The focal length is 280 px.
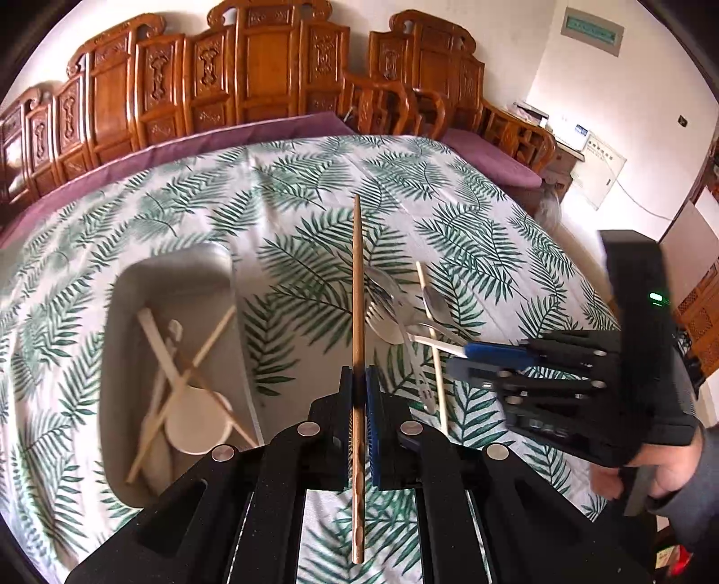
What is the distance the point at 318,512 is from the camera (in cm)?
15.5

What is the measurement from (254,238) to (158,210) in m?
0.194

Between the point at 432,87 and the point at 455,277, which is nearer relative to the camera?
the point at 455,277

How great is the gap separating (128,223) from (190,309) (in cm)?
24.2

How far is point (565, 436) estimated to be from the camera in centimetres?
9.5

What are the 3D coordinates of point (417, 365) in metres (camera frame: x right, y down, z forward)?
(0.052, 0.053, 0.239)

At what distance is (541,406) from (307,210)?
13.44 inches

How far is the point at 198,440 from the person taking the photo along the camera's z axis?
0.483ft

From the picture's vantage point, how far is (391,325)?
261mm

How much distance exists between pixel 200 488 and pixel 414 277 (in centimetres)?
28.5

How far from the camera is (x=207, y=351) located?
20.9cm

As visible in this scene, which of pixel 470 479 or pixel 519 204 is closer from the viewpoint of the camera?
pixel 470 479

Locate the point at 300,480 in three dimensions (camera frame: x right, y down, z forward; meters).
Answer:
(-0.016, 0.047, 0.063)

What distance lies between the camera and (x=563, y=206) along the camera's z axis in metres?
1.379

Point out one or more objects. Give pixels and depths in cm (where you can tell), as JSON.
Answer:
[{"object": "grey tray", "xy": [179, 270], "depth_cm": 22.3}, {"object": "white spoon", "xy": [197, 426], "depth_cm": 15.6}, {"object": "carved wooden bench", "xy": [270, 81], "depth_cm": 80.6}, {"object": "purple cushion", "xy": [157, 152], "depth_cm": 69.4}, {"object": "long brown chopstick", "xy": [356, 278]}]

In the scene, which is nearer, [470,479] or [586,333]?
[470,479]

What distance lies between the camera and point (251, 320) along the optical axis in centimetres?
24.2

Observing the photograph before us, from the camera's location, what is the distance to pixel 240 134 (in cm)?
78.2
